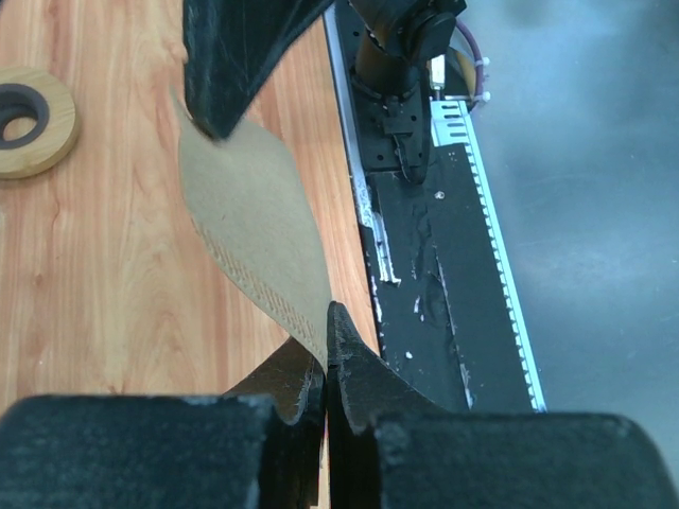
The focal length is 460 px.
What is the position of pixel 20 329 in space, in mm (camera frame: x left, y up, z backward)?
(239, -56, -335)

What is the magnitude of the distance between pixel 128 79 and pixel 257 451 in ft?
1.511

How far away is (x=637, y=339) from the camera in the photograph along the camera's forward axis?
0.415 metres

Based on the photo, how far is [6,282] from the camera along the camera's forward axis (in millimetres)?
344

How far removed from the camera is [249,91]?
0.330 feet

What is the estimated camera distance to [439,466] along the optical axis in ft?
0.102

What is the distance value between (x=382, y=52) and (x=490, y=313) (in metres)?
0.243

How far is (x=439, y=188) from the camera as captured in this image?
427 mm

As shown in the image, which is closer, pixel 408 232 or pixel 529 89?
pixel 408 232

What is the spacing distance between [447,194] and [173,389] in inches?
11.29

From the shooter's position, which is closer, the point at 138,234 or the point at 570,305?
the point at 138,234

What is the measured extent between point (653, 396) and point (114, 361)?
449 millimetres

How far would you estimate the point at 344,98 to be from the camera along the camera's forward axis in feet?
1.458

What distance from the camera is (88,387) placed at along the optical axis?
0.331 meters

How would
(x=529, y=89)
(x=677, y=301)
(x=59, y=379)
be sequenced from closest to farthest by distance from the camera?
(x=59, y=379) < (x=677, y=301) < (x=529, y=89)

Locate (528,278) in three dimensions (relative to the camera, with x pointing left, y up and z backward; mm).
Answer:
(-171, -22, -416)

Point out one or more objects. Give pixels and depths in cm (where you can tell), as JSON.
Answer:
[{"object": "brown paper coffee filter", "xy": [259, 238], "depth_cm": 10.2}, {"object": "loose wooden ring", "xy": [7, 117]}]

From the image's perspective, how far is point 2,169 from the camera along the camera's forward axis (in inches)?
13.63
